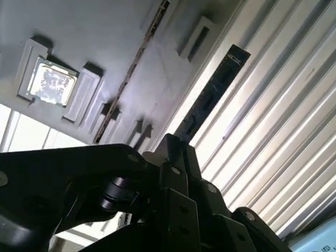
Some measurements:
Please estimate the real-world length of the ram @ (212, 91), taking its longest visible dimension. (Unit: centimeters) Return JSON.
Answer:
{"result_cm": 5.4}
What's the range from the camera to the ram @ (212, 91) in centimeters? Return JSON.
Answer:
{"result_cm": 14.1}
